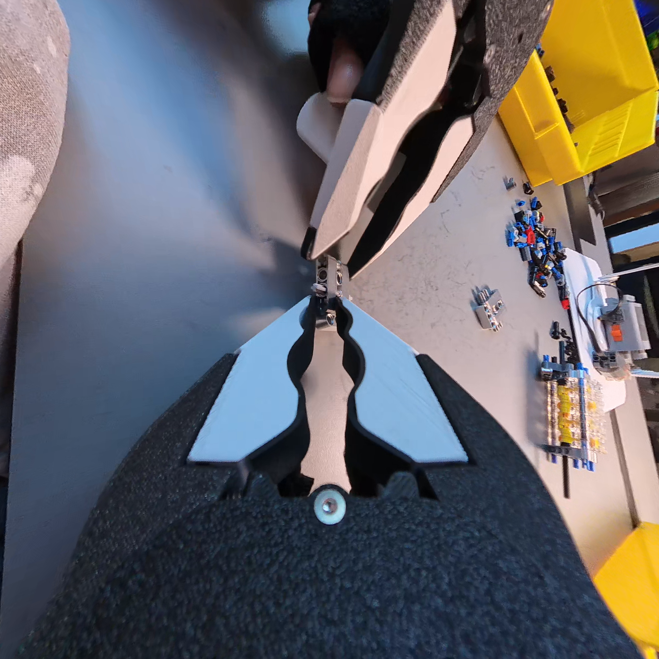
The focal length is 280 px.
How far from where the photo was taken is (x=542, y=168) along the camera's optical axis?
338 mm

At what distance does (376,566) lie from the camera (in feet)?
0.15

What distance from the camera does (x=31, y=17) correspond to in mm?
76

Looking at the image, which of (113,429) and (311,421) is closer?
(113,429)

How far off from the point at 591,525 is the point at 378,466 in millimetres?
406

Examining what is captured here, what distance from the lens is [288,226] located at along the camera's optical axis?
156mm

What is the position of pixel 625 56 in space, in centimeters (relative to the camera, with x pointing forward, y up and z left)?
(40.9, 40.3, -43.8)

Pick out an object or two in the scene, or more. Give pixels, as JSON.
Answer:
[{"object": "yellow-and-clear build", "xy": [570, 413]}]

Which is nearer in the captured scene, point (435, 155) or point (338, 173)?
point (338, 173)

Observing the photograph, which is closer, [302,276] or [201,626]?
[201,626]

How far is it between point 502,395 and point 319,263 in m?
0.21

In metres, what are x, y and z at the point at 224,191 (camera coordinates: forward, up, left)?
(0.140, 0.070, 0.053)

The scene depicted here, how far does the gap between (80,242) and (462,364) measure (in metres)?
0.24

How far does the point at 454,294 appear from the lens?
0.768 feet

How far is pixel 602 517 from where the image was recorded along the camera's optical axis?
323 mm

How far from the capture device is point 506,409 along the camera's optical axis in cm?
25.0

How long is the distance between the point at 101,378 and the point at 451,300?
230 mm

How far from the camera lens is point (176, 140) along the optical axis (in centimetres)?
13.0
